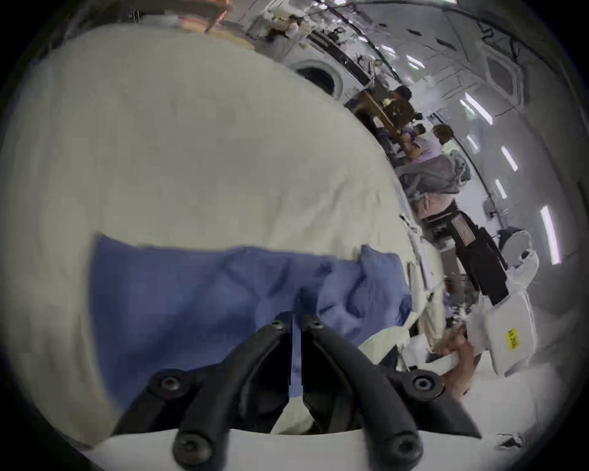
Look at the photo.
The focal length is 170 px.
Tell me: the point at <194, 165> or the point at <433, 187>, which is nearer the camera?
the point at <194, 165>

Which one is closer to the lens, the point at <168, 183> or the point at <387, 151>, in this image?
the point at <168, 183>

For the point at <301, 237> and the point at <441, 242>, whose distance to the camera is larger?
the point at <441, 242>

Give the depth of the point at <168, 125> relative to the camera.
about 14.0 centimetres

